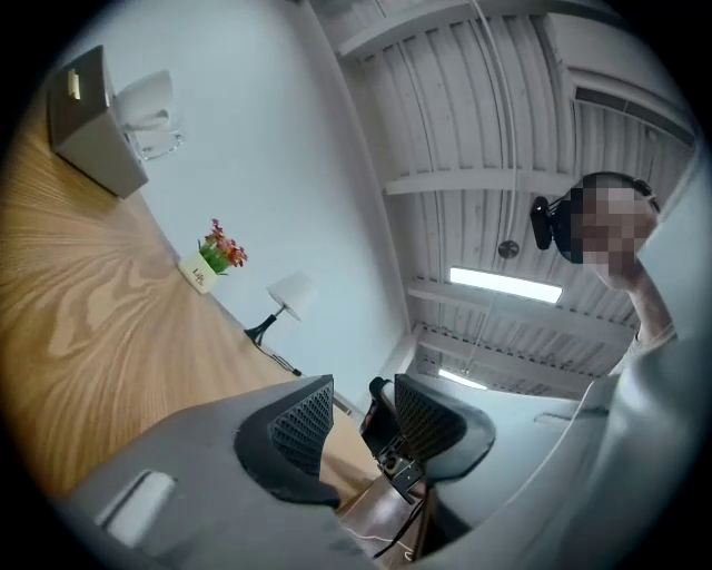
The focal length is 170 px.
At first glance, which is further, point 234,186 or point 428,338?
point 428,338

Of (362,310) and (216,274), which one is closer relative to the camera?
(216,274)

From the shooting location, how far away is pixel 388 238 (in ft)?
7.170

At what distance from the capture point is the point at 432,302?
123.91 inches

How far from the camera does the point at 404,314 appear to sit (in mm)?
3146

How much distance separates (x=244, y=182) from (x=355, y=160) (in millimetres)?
1183

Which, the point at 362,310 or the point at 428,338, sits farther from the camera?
the point at 428,338

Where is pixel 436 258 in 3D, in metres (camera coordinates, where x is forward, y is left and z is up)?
(2.468, -1.203, 0.415)

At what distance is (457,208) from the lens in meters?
1.780

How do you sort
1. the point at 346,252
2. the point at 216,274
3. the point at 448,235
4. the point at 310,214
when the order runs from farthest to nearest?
the point at 448,235
the point at 346,252
the point at 310,214
the point at 216,274

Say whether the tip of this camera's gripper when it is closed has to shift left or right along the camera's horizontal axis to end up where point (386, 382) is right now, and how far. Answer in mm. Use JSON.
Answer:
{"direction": "right", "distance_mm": 29}

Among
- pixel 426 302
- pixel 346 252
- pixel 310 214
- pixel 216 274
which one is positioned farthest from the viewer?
pixel 426 302

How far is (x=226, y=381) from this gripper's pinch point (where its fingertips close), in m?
0.229

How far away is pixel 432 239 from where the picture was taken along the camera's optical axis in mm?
2295

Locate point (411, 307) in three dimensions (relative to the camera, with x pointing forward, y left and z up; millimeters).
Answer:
(3314, -1049, -456)

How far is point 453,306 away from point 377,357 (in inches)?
65.83

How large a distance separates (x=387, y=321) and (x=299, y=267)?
6.034 feet

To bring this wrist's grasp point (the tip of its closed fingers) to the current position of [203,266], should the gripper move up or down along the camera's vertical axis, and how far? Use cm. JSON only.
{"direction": "up", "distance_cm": 10.8}

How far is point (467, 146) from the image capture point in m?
1.244

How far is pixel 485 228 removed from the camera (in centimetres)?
171.9

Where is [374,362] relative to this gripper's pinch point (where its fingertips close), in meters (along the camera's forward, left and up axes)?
(2.544, -0.241, -1.234)

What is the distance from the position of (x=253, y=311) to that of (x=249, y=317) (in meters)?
0.055

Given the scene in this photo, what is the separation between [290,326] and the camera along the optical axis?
4.496 ft

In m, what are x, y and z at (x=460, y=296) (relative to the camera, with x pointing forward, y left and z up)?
(2.481, -1.626, -0.183)

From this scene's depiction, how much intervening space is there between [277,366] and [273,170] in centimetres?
129.4

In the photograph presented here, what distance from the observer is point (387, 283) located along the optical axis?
2509mm

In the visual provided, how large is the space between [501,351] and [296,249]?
4.183 metres
